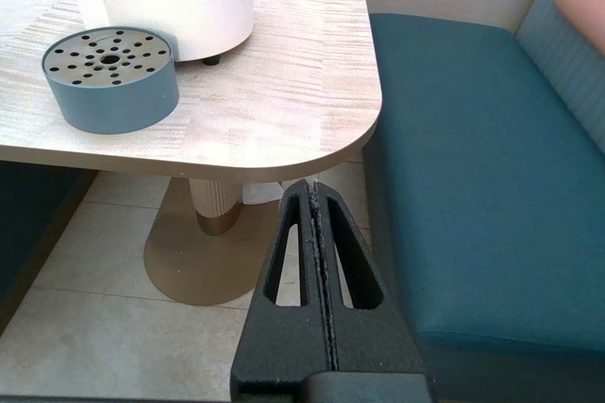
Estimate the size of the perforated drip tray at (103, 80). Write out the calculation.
Physical size ~ 10.9 cm
Opposite edges: (52, 89), (174, 70)
Apparent size = sqrt((174 - 52)**2 + (89 - 70)**2) = 123 px
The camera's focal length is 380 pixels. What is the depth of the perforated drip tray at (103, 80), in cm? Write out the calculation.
Distance from the camera = focal length * physical size / apparent size = 380 * 10.9 / 123 = 33.7 cm
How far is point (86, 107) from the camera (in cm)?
32.6
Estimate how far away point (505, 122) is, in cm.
85.6
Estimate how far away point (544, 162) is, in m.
0.771
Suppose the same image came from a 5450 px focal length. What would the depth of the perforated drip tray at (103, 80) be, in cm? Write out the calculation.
Distance from the camera = focal length * physical size / apparent size = 5450 * 10.9 / 123 = 483.0 cm
